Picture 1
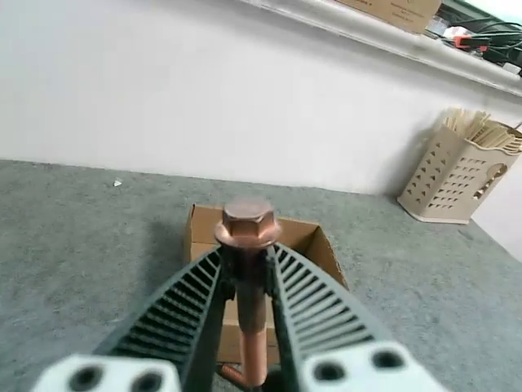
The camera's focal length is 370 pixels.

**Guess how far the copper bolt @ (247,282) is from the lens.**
approximately 11.4 cm

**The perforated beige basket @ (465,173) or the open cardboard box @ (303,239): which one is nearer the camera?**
the open cardboard box

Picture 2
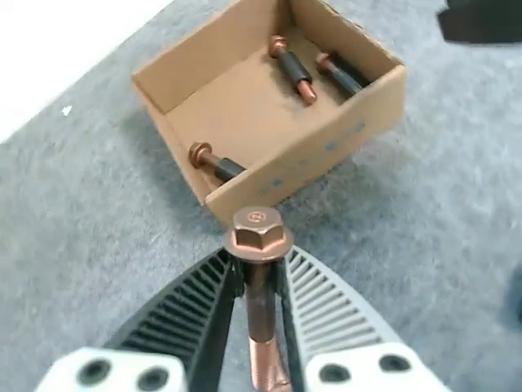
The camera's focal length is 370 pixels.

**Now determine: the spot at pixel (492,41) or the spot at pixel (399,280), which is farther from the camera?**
the spot at pixel (399,280)

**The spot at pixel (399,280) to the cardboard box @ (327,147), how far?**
approximately 9.7 cm

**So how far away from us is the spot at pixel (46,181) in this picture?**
approximately 34.6 cm

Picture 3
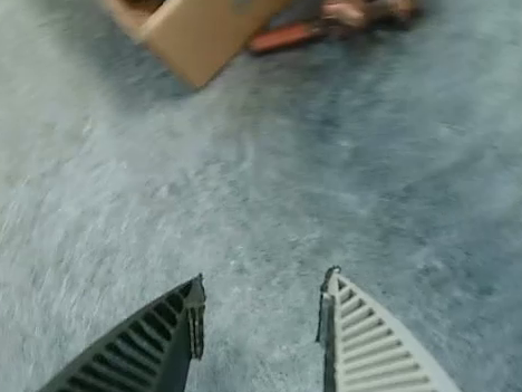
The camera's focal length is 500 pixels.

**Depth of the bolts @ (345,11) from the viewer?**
approximately 20.8 cm

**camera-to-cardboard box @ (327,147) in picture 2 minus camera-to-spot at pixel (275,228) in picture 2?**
approximately 13.0 cm

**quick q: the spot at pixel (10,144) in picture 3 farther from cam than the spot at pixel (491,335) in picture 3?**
yep

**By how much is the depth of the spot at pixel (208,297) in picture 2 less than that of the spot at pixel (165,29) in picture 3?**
9.8 cm

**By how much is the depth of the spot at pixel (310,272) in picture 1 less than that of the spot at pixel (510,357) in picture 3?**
7.6 cm

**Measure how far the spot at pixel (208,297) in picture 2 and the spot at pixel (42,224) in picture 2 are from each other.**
approximately 27.9 cm

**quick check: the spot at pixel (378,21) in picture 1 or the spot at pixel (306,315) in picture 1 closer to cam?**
the spot at pixel (306,315) in picture 1

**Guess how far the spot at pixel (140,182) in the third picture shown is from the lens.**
approximately 24.7 cm

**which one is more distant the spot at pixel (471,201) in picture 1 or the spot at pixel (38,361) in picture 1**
the spot at pixel (471,201) in picture 1

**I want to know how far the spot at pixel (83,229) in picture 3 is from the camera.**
approximately 25.3 cm

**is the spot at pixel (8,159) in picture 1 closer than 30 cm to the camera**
nope

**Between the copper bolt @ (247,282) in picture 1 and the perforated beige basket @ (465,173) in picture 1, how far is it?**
approximately 59.3 cm

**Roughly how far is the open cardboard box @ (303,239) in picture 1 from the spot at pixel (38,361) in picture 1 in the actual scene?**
approximately 28.4 cm

